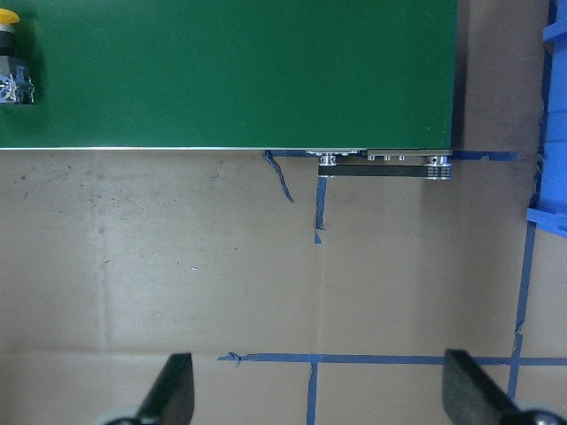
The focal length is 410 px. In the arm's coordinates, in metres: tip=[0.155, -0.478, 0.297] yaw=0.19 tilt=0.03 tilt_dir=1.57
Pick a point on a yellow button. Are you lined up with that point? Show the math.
Yellow button: at (9, 18)
Where the gripper would land: (295, 242)
Gap right in the image ~ -0.250 m
Gap up in the image ~ 0.216 m
Image right, in the arm's axes = (cos(yaw), sin(yaw)) = (cos(0.19), sin(0.19)) = (0.982, 0.189)
Image up, in the arm's axes = (-sin(yaw), cos(yaw)) = (-0.189, 0.982)
Move = gap right * image right + gap up * image up = -0.250 * (0.982, 0.189) + 0.216 * (-0.189, 0.982) = (-0.286, 0.165) m
Target = tip + move = (0.155, -0.478) + (-0.286, 0.165) = (-0.131, -0.313) m
Length of the move = sqrt((-0.286)**2 + 0.165**2) = 0.330 m
Lined up (within 0.02 m)? 0.330 >= 0.02, so no
